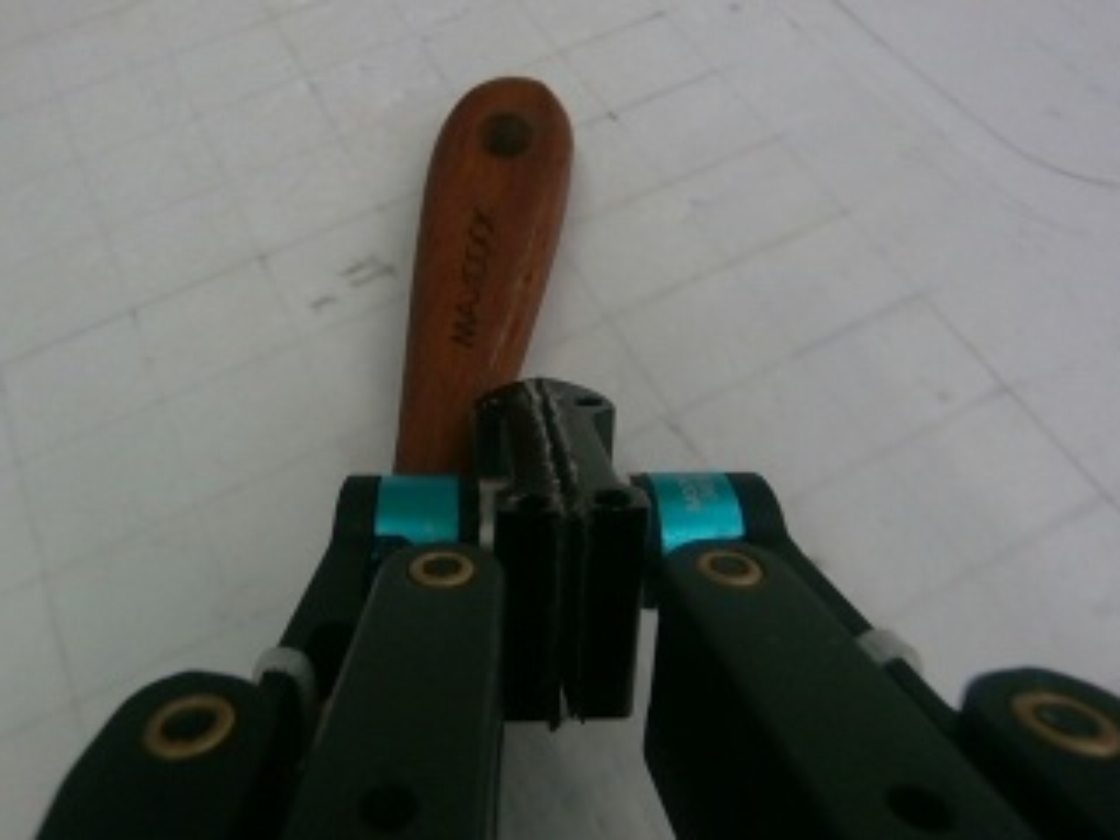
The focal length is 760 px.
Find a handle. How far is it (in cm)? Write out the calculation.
Position in the image: (502, 152)
Opposite edges: (416, 267), (543, 288)
Apparent size = √((543 - 416)² + (288 - 267)²) = 129 px
Actual size ≈ 1.7 cm
Depth = focal length · actual size / apparent size = 760 · 1.7 / 129 = 10.0 cm
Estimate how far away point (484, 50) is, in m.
0.15
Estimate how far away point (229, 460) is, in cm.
11.8
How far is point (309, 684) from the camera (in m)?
0.07
